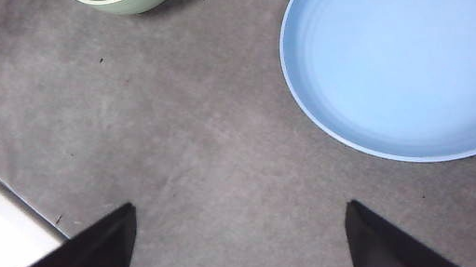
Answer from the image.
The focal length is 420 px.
<question>You're looking through the wrist camera. How would you move to aim straight at the blue plate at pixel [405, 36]?
(A) 13 cm to the right and 1 cm up (B) 13 cm to the left and 1 cm up</question>
<answer>A</answer>
<question>How far does the arm still need to advance before the fingertips are even with the blue plate?
(A) 105 cm (B) 49 cm (C) 23 cm</question>
<answer>C</answer>
